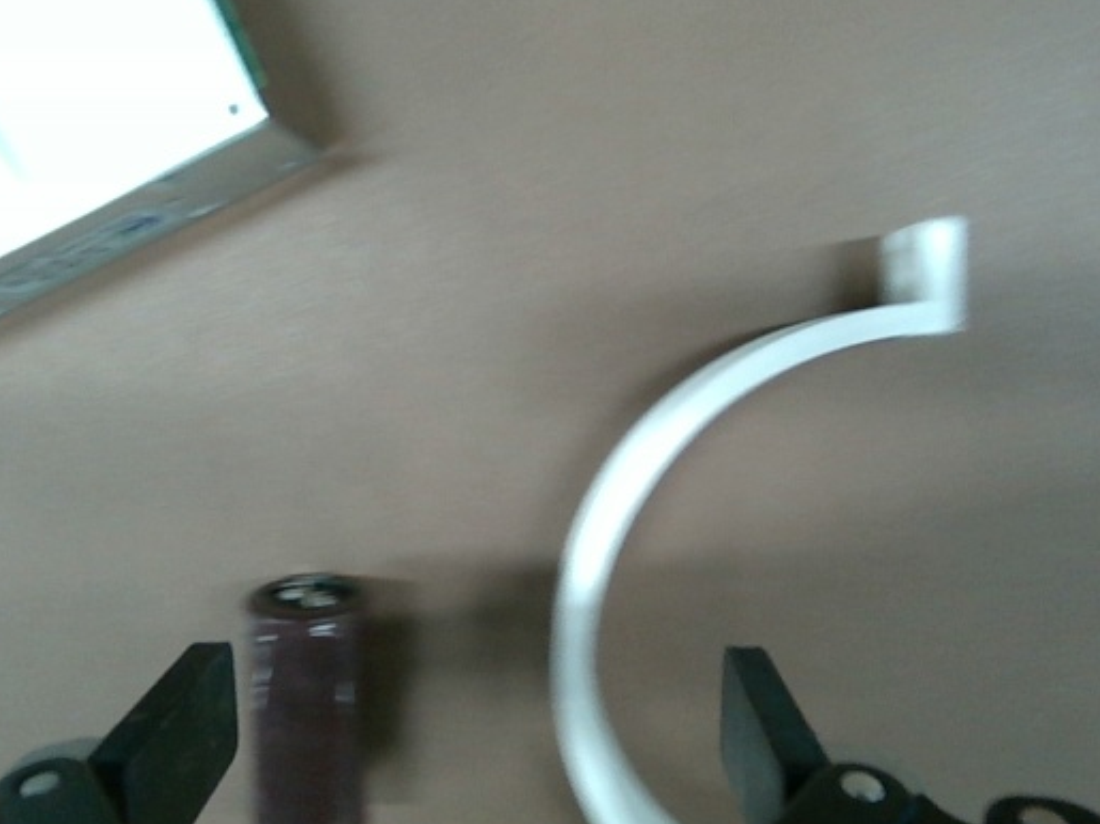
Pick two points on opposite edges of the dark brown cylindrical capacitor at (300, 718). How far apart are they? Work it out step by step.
Physical span ≈ 2.3 cm
Edges: (255, 718), (355, 718)
Span in the image = 355 - 255 = 100 px
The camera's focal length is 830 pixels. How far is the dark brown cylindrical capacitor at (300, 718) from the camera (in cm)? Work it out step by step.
Depth = focal length * physical span / span in the image = 830 * 2.3 / 100 = 19.1 cm
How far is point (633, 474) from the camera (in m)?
0.185
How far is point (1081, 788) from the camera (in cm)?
21.1
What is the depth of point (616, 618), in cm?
21.4
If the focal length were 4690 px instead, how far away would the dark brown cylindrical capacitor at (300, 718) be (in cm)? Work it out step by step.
Depth = focal length * physical span / span in the image = 4690 * 2.3 / 100 = 107.9 cm
